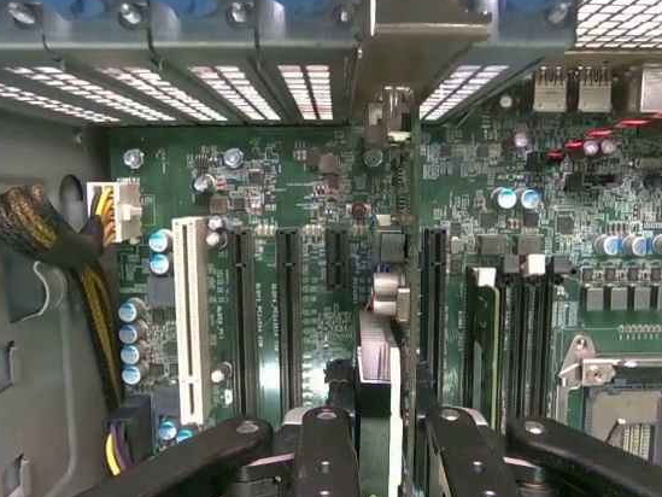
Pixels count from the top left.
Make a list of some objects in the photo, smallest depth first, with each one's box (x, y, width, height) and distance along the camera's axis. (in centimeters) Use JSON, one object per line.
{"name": "white PCI slot", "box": [171, 217, 41, 208], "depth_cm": 18.8}
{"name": "silver cylindrical capacitor", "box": [147, 229, 25, 24], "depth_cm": 19.4}
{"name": "silver cylindrical capacitor", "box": [117, 297, 30, 26], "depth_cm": 19.6}
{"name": "black PCIe slot", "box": [420, 228, 27, 169], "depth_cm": 19.7}
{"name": "silver cylindrical capacitor", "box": [118, 320, 29, 25], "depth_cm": 19.7}
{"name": "silver cylindrical capacitor", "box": [593, 235, 28, 22], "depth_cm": 19.7}
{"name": "silver cylindrical capacitor", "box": [622, 234, 26, 23], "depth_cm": 19.8}
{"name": "black PCIe slot", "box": [276, 228, 27, 186], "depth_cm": 19.8}
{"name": "silver cylindrical capacitor", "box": [121, 339, 27, 27], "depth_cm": 19.8}
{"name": "silver cylindrical capacitor", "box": [122, 361, 28, 25], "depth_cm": 19.9}
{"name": "black PCIe slot", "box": [229, 229, 30, 185], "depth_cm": 20.5}

